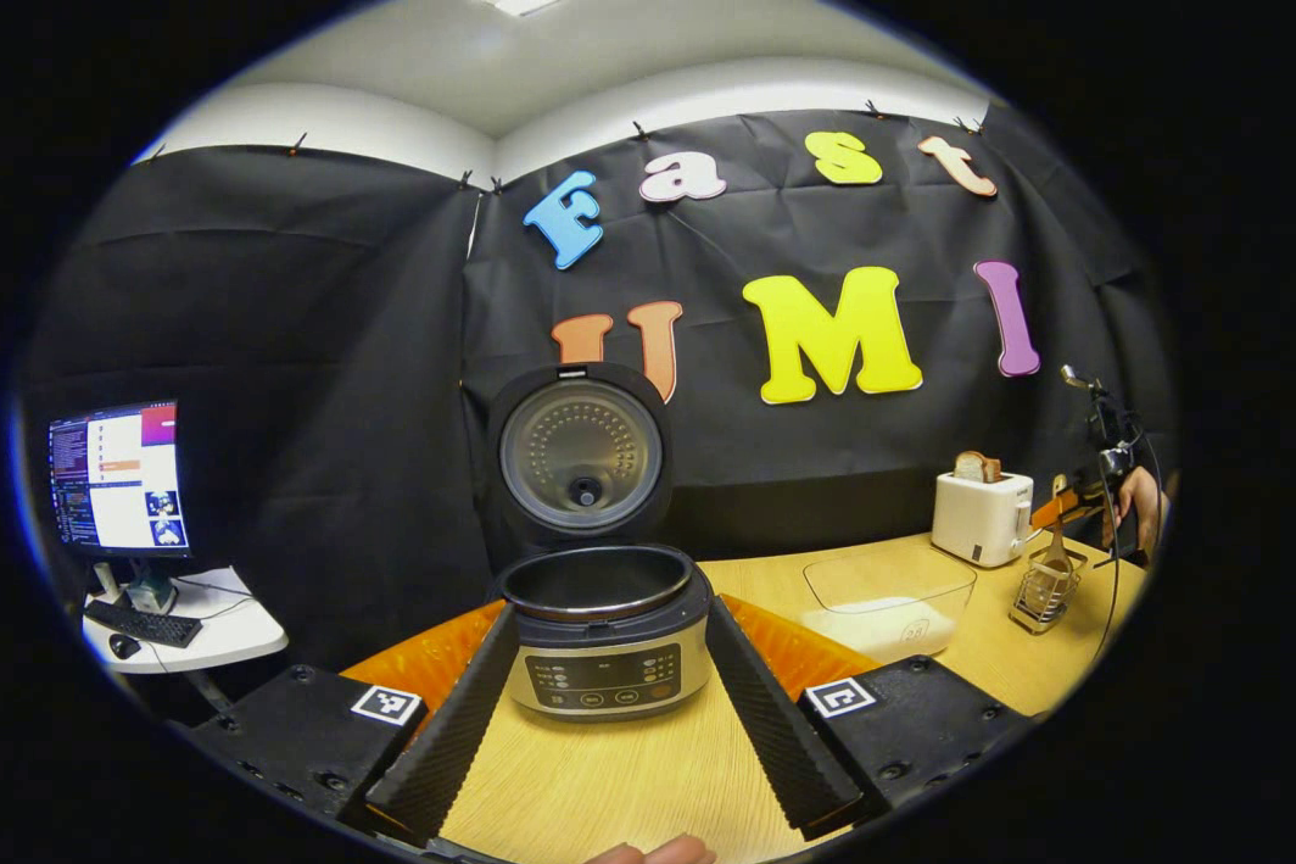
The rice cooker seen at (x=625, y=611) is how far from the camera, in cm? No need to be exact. 27 cm.
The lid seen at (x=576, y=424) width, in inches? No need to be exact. 7 in.
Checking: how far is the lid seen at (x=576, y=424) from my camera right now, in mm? 423 mm.
